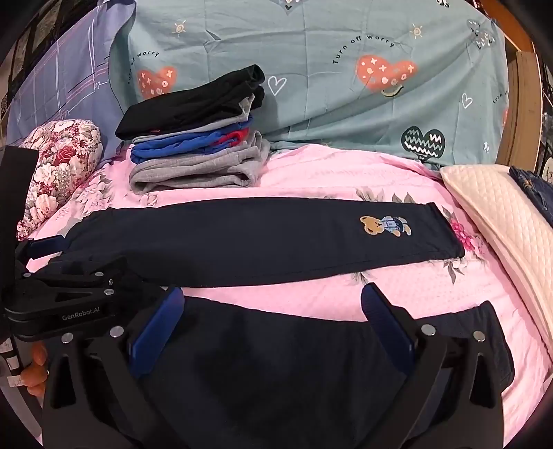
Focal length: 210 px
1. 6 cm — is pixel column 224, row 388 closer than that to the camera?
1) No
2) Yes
1
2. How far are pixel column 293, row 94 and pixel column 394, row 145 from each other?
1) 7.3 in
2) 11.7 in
2
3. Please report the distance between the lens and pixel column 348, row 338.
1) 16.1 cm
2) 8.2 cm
1
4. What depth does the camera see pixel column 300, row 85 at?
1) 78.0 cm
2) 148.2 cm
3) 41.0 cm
3
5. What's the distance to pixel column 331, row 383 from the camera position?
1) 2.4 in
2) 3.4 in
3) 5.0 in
3
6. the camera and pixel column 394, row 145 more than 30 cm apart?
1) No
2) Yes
2
